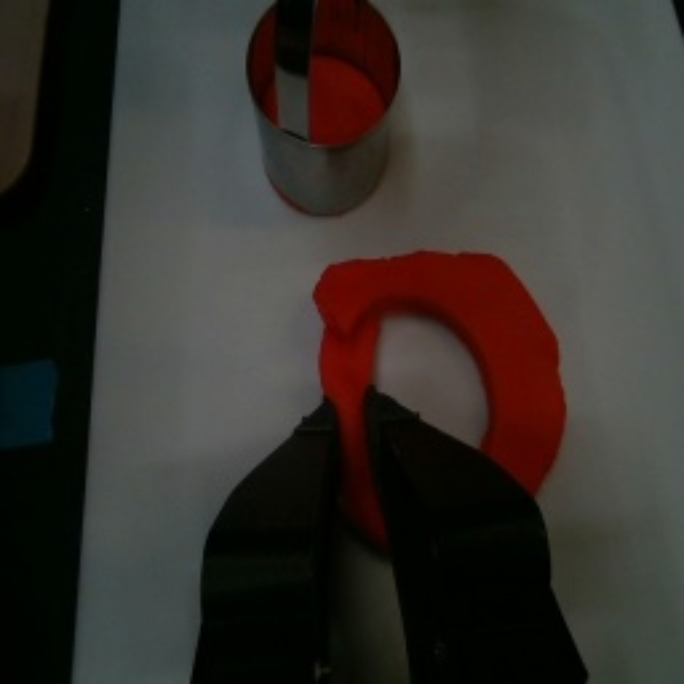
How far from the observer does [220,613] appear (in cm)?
6.9
